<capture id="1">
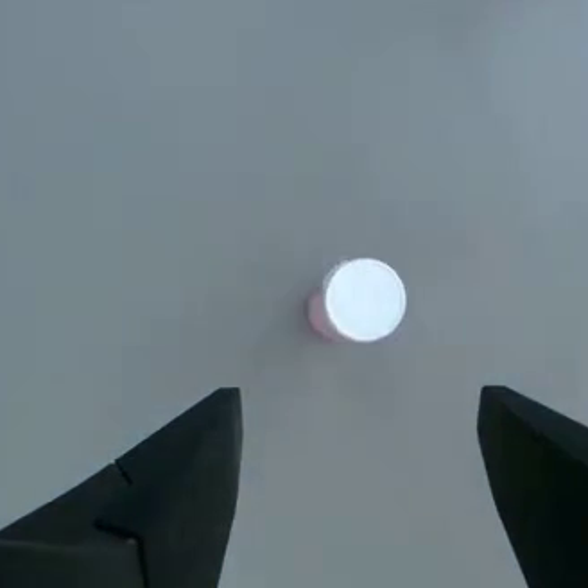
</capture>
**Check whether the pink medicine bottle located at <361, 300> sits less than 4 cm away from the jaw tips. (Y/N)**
N

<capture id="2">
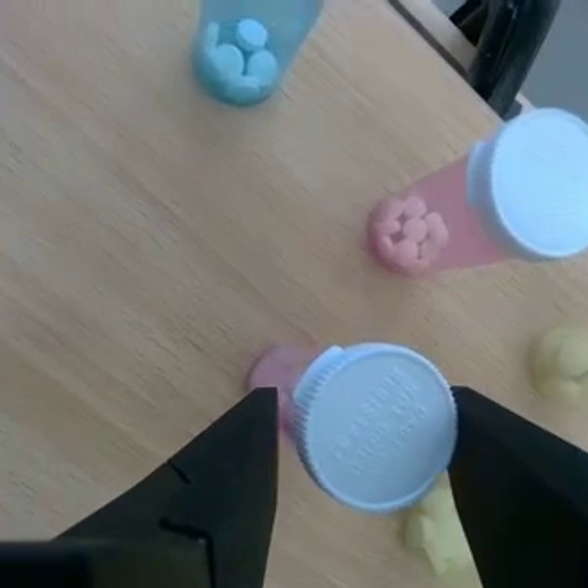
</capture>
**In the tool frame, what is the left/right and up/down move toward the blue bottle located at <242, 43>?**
You point straight at the blue bottle located at <242, 43> after moving 2.9 cm to the left and 6.9 cm up.

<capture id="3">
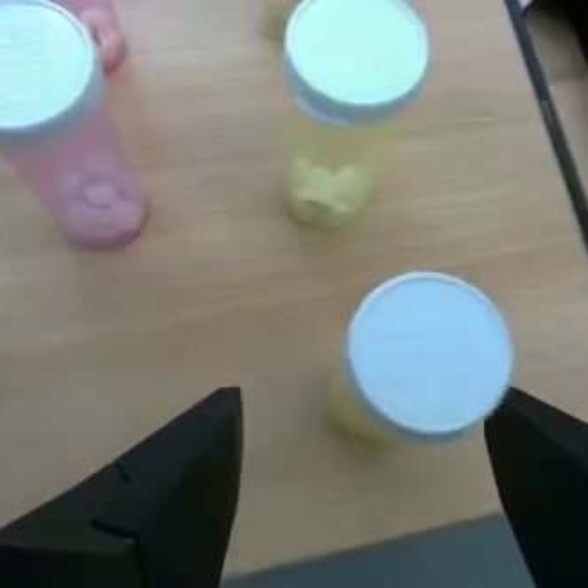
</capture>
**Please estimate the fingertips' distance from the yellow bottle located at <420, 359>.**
From the fingertips, the distance to the yellow bottle located at <420, 359> comes to 2.4 cm.

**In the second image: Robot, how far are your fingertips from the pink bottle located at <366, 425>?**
The gap from the gripper tips to the pink bottle located at <366, 425> is around 2.0 cm.

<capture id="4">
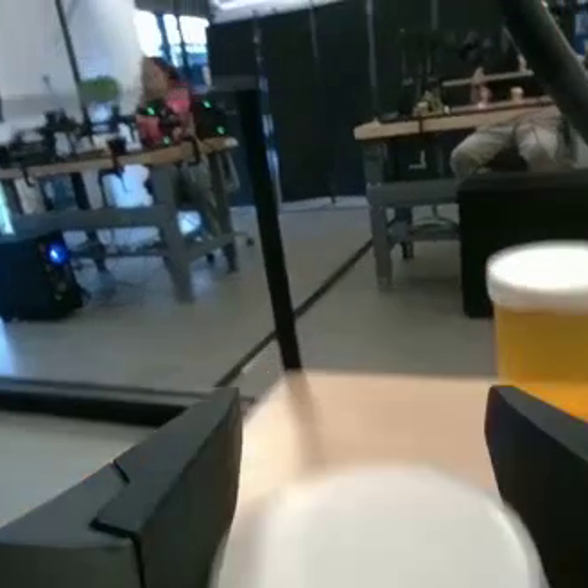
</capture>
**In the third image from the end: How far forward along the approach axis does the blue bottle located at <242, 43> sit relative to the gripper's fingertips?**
The approach-axis offset between the TCP and the blue bottle located at <242, 43> is 5.8 cm.

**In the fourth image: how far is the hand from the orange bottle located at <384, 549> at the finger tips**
The distance separating the orange bottle located at <384, 549> from the fingertips is 3.6 cm.

